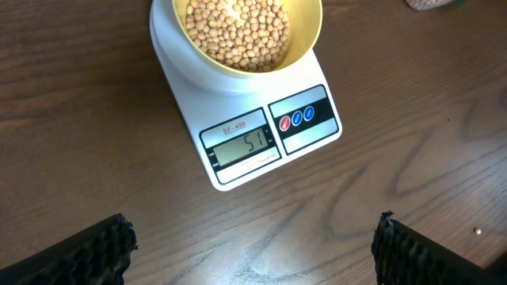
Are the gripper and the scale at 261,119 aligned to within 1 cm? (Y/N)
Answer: N
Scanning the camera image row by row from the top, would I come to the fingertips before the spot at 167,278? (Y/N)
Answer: Y.
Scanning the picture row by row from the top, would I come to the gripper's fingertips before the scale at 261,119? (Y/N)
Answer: N.
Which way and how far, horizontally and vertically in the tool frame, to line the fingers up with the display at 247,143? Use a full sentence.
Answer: In the gripper's own frame, pointing the fingers straight at the display at 247,143 calls for a shift of 0.8 cm left and 3.9 cm down.
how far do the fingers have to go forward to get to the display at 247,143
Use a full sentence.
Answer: Only counting the approach direction, the display at 247,143 is forward of the fingertip plane by 15.4 cm.
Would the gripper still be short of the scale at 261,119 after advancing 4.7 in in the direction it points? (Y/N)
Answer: Y
